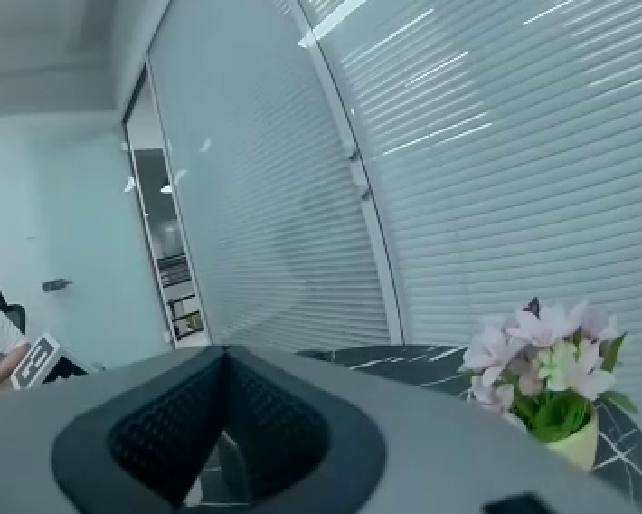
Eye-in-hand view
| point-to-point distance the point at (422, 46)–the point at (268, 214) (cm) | 66 |
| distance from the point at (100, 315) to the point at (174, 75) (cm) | 188 |
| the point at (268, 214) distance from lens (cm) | 93 |
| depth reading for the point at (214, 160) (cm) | 104 |
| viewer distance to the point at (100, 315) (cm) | 168 |
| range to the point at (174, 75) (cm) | 107 |
